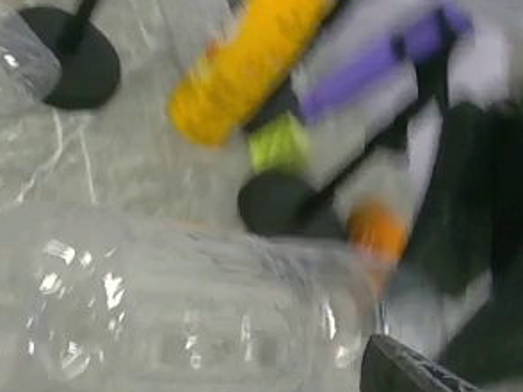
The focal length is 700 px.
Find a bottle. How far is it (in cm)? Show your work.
Pixel: (223, 89)
Endpoints: (243, 7), (304, 54)
Apparent size = √((304 − 243)² + (54 − 7)²) = 77 px
Actual size ≈ 6.3 cm
Distance = focal length × actual size ÷ apparent size = 700 × 6.3 ÷ 77 = 57.3 cm
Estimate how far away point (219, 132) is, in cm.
62.2
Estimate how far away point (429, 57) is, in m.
0.493
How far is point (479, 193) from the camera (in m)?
0.283
